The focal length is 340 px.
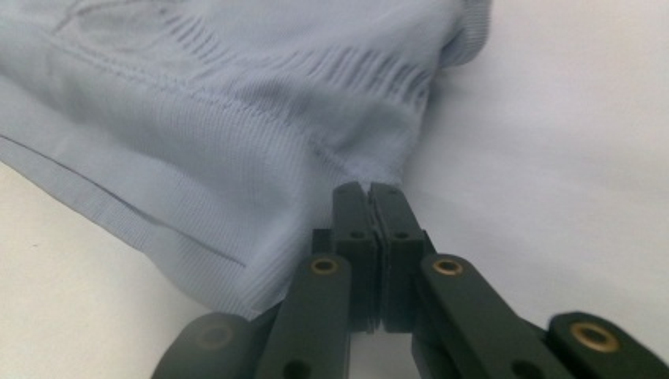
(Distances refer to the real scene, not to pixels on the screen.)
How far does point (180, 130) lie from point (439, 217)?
0.304 ft

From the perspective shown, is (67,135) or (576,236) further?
(67,135)

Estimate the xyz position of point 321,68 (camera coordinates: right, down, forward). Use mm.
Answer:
(-4, -34, 98)

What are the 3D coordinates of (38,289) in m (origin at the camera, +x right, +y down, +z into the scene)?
(-0.111, 0.038, 0.128)

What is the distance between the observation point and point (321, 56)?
99mm

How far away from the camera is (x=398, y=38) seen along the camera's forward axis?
0.317 ft

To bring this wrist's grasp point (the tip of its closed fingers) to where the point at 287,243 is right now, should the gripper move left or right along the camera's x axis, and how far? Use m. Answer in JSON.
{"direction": "left", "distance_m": 0.021}

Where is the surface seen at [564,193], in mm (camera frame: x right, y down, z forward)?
(85, 2, 126)

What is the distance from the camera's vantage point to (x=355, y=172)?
0.340ft

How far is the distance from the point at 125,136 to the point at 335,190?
0.084 metres

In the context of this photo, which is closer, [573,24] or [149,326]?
[149,326]

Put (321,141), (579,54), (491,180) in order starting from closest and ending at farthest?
1. (321,141)
2. (491,180)
3. (579,54)

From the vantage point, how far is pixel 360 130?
0.101 m

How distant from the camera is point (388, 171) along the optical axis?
0.337 ft

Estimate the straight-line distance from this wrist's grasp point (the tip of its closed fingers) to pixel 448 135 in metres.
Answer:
0.059

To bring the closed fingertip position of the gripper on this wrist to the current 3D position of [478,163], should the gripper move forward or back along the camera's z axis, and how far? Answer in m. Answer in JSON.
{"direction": "forward", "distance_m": 0.024}

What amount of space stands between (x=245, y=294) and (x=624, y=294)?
0.380 feet

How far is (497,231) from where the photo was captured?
0.121m

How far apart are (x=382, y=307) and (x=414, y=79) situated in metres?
0.064

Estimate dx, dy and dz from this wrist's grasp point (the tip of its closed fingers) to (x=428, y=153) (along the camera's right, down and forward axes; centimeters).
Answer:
(3.0, -2.1, 2.9)

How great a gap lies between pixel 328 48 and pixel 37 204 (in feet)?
0.466

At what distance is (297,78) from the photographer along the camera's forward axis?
0.318ft

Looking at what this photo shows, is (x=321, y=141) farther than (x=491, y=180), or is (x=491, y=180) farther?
(x=491, y=180)

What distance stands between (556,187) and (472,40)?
6.3 centimetres

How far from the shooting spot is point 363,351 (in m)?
0.106

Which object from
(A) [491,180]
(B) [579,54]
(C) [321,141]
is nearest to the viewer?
(C) [321,141]

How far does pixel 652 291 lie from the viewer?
106 mm
